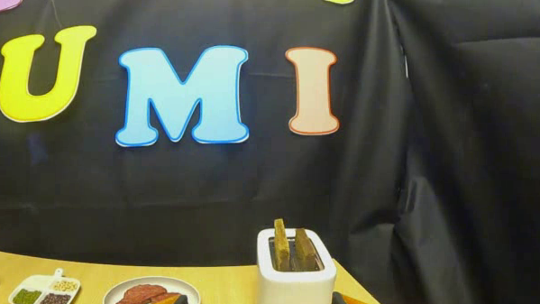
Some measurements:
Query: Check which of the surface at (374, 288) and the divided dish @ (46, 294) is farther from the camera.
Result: the surface at (374, 288)
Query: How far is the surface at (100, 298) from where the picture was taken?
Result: 46.4 cm
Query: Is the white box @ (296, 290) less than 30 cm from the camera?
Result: no
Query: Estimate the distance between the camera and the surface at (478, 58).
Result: 58.9 cm
